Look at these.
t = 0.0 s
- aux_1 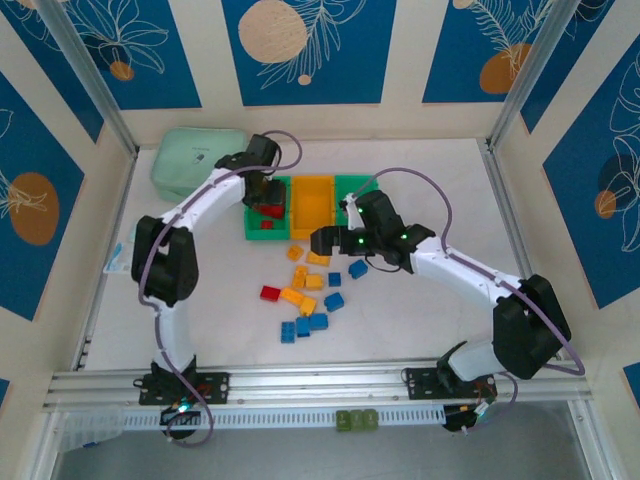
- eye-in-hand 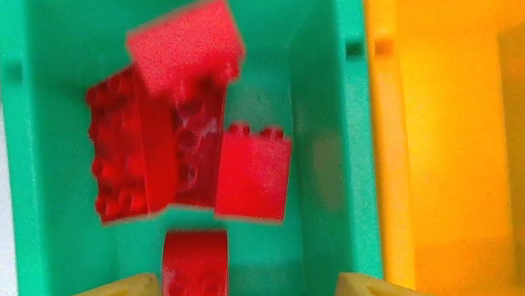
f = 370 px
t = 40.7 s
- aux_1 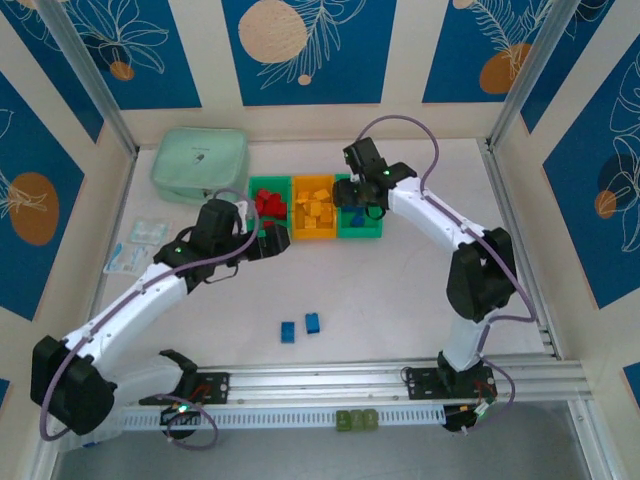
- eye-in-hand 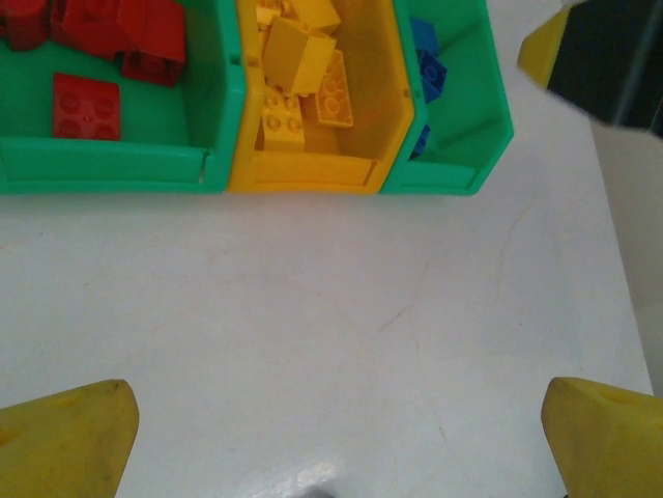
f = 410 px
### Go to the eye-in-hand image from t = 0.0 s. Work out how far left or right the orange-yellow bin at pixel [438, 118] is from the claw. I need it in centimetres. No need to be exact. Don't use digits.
Right by eleven centimetres.

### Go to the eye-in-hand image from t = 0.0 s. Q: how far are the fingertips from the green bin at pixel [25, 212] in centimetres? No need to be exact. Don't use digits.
Eight centimetres.

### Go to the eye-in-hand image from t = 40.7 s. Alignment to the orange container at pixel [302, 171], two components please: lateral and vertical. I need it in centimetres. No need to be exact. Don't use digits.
Left by two centimetres, up by zero centimetres.

